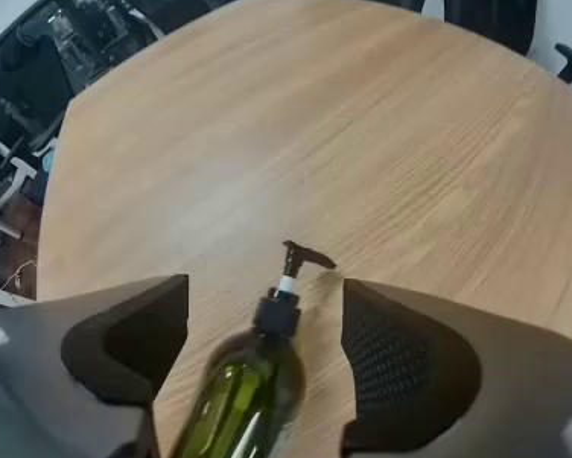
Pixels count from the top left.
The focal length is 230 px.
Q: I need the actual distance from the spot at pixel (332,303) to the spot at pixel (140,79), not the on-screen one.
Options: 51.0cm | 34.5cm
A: 51.0cm
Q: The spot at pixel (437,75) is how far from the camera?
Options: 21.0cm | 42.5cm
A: 21.0cm
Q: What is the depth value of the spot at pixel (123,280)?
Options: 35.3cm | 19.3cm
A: 19.3cm
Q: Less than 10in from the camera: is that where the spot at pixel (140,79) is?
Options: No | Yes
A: No
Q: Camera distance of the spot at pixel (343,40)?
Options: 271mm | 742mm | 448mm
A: 271mm
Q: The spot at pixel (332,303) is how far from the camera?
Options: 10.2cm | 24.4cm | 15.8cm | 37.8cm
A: 15.8cm
